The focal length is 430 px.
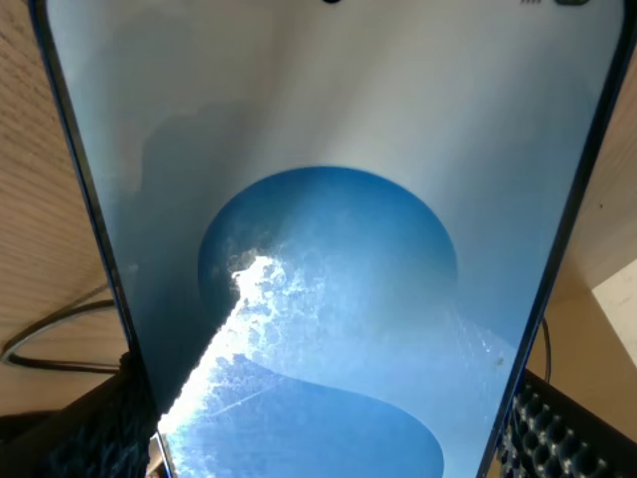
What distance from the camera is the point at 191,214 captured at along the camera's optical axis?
0.217 ft

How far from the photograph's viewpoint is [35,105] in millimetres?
108

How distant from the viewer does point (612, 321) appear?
0.831 m

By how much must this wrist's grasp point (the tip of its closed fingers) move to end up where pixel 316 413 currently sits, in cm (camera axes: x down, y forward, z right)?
(0.0, -1.1, -0.2)

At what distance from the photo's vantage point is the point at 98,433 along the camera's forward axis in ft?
0.249

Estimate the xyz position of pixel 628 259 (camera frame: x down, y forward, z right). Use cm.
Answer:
(3.2, 65.3, 48.2)

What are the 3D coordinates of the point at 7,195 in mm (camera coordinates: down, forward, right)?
(-13, 134, -96)

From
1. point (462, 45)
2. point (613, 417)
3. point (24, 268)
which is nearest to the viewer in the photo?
point (462, 45)

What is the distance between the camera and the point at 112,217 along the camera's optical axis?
0.220 ft

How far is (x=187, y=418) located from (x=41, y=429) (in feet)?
0.088

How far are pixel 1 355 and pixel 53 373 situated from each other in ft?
0.248

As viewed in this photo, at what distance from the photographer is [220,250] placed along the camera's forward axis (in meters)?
0.069

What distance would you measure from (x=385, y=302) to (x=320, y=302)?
1.1 centimetres

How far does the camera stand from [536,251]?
2.60 inches

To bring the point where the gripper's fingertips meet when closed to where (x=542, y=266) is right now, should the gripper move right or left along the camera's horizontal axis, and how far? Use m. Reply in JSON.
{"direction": "right", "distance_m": 0.034}

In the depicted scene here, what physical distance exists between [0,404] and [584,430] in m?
0.427

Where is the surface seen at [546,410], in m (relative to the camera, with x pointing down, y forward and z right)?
(0.032, 0.078, 0.042)

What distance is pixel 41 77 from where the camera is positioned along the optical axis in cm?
10.1

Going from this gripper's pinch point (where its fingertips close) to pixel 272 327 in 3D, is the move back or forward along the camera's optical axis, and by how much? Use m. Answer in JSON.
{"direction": "back", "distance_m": 0.020}

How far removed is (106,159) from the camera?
2.48 inches

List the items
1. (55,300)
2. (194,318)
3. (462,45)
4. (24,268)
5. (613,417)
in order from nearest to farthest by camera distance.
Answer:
(462,45) < (194,318) < (24,268) < (55,300) < (613,417)

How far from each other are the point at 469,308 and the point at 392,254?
1.7 centimetres

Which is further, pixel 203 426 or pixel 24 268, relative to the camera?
pixel 24 268

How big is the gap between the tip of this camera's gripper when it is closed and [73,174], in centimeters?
10.2

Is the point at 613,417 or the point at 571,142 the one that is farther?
the point at 613,417
